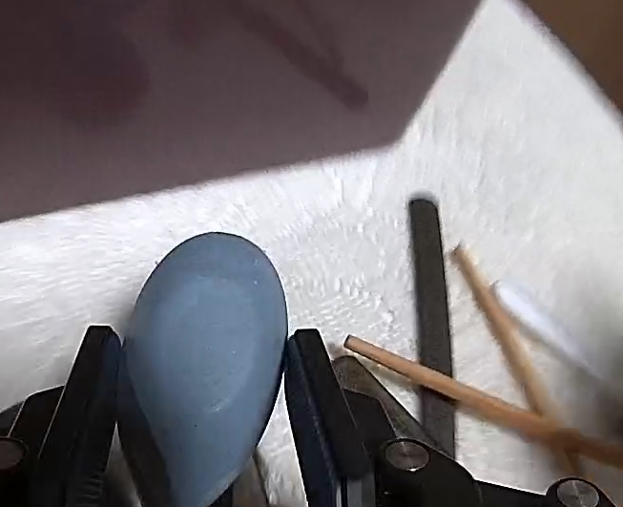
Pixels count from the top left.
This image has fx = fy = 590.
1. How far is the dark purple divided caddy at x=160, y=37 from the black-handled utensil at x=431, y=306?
0.124 m
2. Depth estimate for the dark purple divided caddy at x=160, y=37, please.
0.136 m
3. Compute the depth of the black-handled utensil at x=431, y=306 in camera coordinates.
0.199 m
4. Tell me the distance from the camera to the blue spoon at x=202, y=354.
0.113 m
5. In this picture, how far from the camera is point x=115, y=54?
0.135 m
